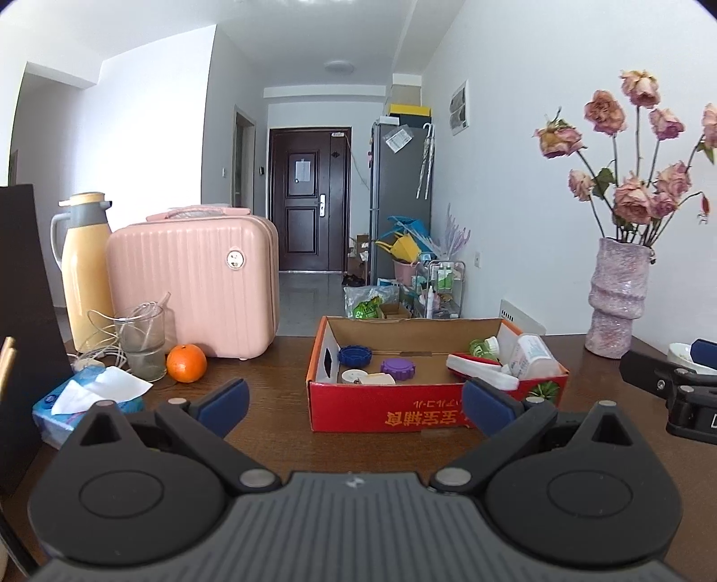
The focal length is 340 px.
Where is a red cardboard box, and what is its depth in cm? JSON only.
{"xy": [385, 413], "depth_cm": 36.5}
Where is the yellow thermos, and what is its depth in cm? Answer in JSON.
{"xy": [85, 273], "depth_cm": 47.6}
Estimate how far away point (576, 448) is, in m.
0.061
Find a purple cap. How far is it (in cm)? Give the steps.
Location: (398, 366)
Endpoints: (380, 369), (415, 369)
Span in pixels = 415 - 380 = 35 px
True span ≈ 5.4 cm
Distance from the camera = focal length · true span / span in pixels = 340 · 5.4 / 35 = 52.5 cm
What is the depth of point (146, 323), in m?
0.448
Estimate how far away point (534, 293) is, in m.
1.257
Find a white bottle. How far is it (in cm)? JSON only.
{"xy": [533, 355], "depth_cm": 38.2}
